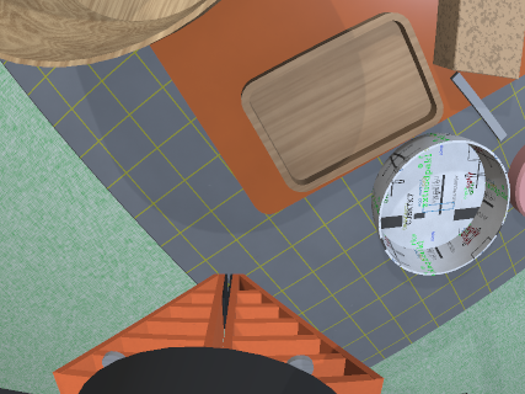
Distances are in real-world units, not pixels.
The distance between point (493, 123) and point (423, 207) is 4.2 inches.
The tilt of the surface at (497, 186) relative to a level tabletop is 83 degrees.
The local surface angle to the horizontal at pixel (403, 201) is 0 degrees.
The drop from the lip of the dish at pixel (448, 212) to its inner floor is 1.5 inches.
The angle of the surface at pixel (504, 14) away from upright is 90 degrees.
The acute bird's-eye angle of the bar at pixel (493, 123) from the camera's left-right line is 41 degrees.
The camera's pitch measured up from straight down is 24 degrees.
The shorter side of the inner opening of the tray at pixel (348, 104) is 3.6 inches.
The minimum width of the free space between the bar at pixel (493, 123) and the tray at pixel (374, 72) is 0.9 inches.
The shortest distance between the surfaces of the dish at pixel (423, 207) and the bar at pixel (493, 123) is 0.9 inches.
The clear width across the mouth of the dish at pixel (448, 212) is 5.1 inches.
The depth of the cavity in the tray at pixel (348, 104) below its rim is 0.5 inches.
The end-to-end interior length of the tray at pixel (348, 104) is 5.4 inches.
